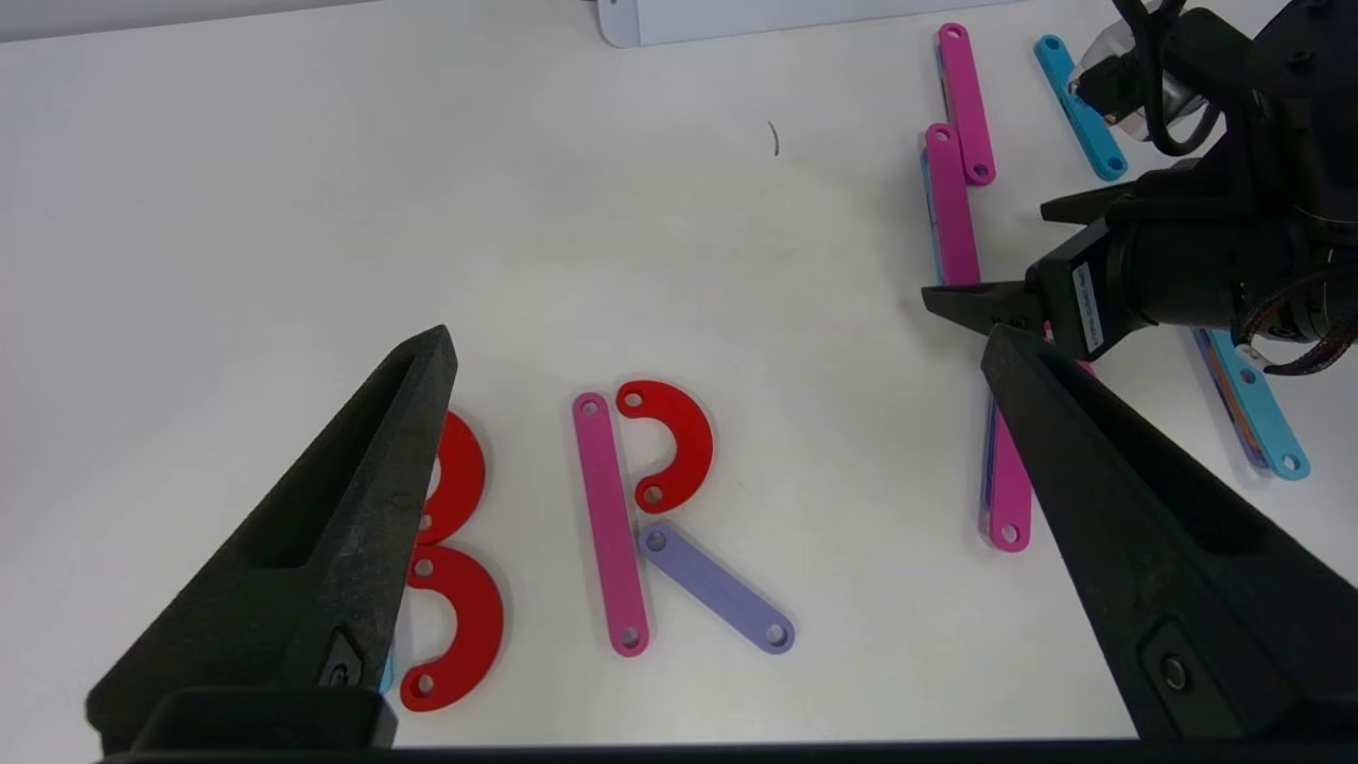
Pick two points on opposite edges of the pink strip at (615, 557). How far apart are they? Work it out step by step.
True size ≈ 13.0 cm
Opposite edges: (587, 393), (632, 656)
Size in pixels = √((632 - 587)² + (656 - 393)²) = 267 px
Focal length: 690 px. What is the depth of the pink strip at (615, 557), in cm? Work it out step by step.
Distance from the camera = focal length · true size / size in pixels = 690 · 13.0 / 267 = 33.6 cm
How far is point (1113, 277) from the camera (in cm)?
30.0
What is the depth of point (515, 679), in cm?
30.9
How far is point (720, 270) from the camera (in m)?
0.395
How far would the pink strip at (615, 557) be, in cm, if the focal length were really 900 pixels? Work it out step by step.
Distance from the camera = focal length · true size / size in pixels = 900 · 13.0 / 267 = 43.8 cm
